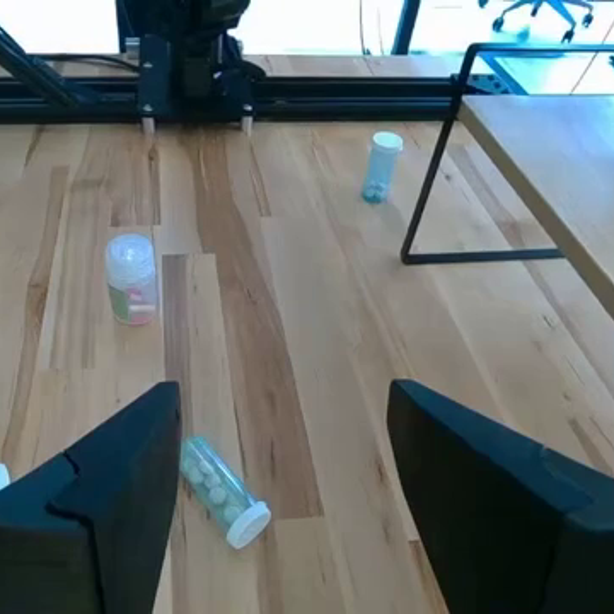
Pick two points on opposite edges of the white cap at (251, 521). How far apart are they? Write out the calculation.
Real span ~ 2.7 cm
Opposite edges: (230, 544), (267, 506)
Span in the image = sqrt((267 - 230)**2 + (544 - 506)**2) = 53 px
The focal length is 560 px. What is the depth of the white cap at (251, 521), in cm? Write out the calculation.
Distance from the camera = focal length * real span / span in the image = 560 * 2.7 / 53 = 28.5 cm
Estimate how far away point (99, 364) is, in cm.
37.7
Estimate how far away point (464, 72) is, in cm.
36.3
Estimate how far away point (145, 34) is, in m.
0.63
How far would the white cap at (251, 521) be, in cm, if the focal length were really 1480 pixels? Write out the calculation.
Distance from the camera = focal length * real span / span in the image = 1480 * 2.7 / 53 = 75.4 cm
